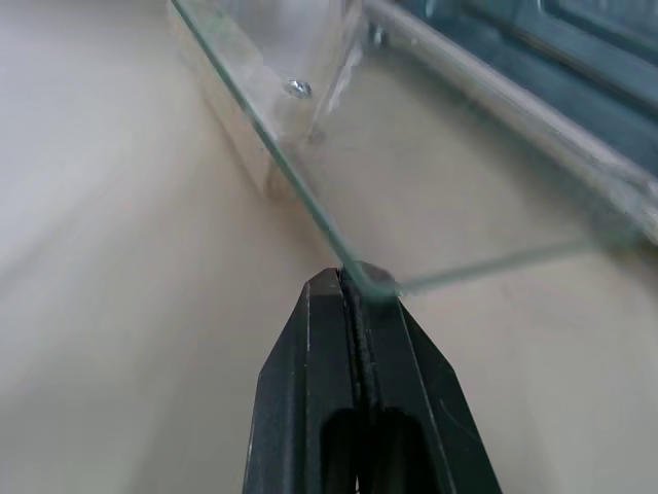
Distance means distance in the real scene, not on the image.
pixel 357,348 to pixel 436,353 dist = 0.5 inches
pixel 436,353 z-depth = 2.6 inches
camera range to pixel 352,334 = 2.8 inches
pixel 357,348 depth value = 2.6 inches
pixel 448,390 z-depth = 2.4 inches
